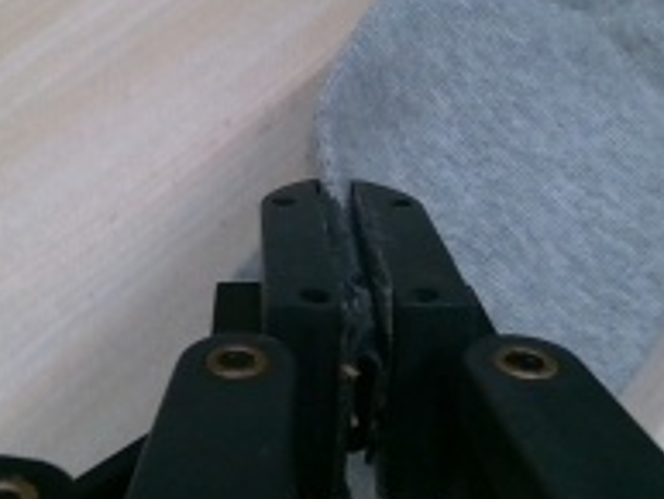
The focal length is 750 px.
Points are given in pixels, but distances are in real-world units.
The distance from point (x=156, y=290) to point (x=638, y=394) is eleven centimetres.
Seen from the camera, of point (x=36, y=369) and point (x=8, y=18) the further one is point (x=8, y=18).
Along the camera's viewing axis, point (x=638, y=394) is seventeen centimetres out.
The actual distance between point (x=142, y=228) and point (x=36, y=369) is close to four centimetres.
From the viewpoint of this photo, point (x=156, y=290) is sixteen centimetres away.
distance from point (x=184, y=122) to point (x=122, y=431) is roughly eight centimetres
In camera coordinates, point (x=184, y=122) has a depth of eighteen centimetres.
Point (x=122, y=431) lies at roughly fifteen centimetres from the camera.
